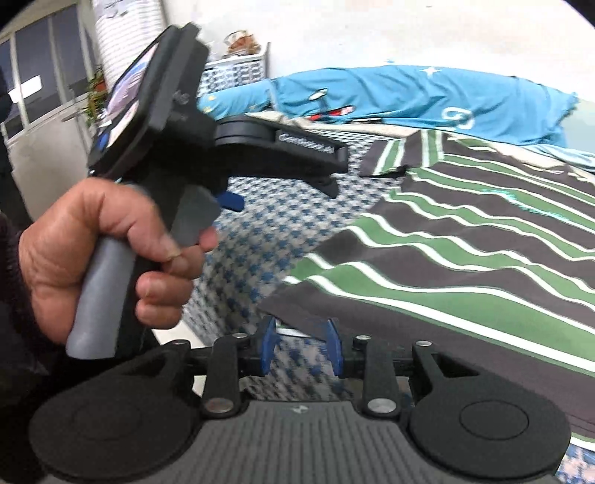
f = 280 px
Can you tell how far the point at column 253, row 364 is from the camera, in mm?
I'd estimate 85 millimetres.
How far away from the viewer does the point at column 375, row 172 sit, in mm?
422 millimetres, roughly.
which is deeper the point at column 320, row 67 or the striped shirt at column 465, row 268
Farther: the point at column 320, row 67
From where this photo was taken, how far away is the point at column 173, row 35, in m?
It's roughly 0.098 metres from the lens.
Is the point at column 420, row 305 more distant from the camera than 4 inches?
yep
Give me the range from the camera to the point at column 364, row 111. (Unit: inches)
About 24.7 inches from the camera.
